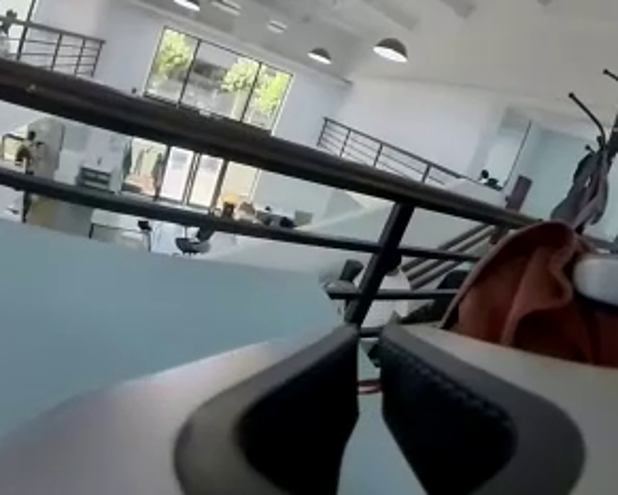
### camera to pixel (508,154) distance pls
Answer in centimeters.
roughly 481.3 cm

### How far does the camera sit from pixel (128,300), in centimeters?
roughly 49.7 cm

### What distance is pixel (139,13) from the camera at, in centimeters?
roughly 531.4 cm

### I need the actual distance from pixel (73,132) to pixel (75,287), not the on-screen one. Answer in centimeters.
roughly 759.3 cm

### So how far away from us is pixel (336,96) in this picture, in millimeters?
roughly 6757 mm

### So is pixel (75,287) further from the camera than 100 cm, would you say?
no

